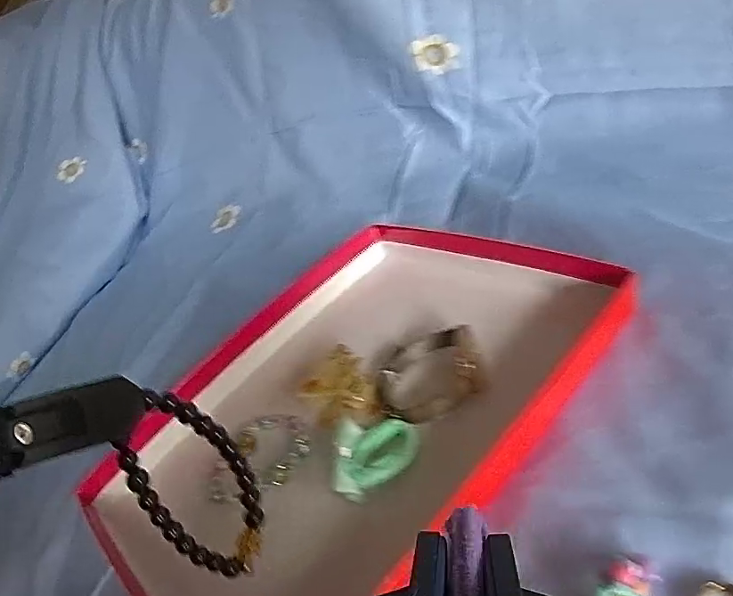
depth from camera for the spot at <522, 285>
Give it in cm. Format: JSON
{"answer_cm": 33.0}
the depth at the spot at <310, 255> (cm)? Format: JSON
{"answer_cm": 51.6}
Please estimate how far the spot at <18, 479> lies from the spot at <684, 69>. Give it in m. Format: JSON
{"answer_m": 0.722}
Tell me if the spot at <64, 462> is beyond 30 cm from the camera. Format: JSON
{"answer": true}
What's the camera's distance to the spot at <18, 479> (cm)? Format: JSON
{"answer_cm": 45.1}
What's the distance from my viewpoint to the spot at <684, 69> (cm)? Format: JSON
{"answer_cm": 38.7}
